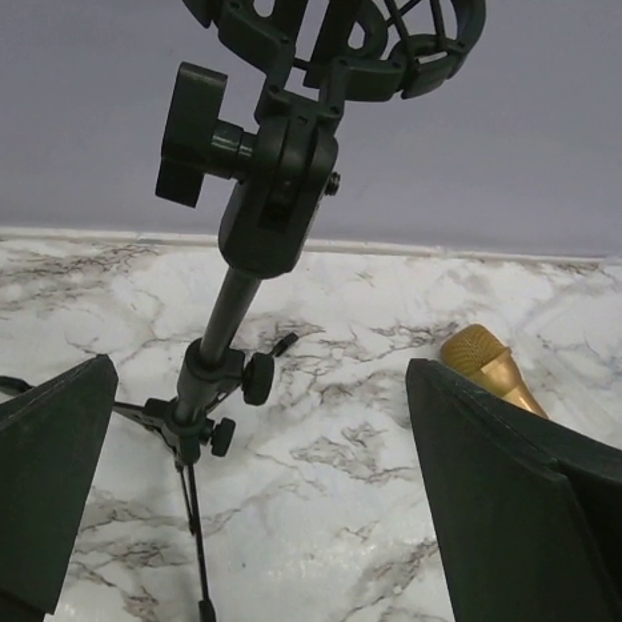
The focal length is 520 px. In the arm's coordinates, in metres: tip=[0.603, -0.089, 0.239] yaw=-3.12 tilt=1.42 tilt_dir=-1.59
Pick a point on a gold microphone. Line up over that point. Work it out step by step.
Gold microphone: pixel (476, 354)
Going straight down, the gripper lands at: (184, 504)
Gap right in the image: about 0.199 m
Gap up in the image: about 0.109 m
Image right, in the arm's axes = (cos(yaw), sin(yaw)) = (cos(-3.12), sin(-3.12)) = (-1.000, -0.022)
Image up, in the arm's axes = (-sin(yaw), cos(yaw)) = (0.022, -1.000)
Move = gap right * image right + gap up * image up = 0.199 * (-1.000, -0.022) + 0.109 * (0.022, -1.000) = (-0.197, -0.113) m
Goal = tip + move = (0.603, -0.089) + (-0.197, -0.113) = (0.406, -0.202) m
Length of the move = sqrt((-0.197)^2 + (-0.113)^2) = 0.227 m
Lined up before moving (within 0.02 m)? 0.227 >= 0.02, so no
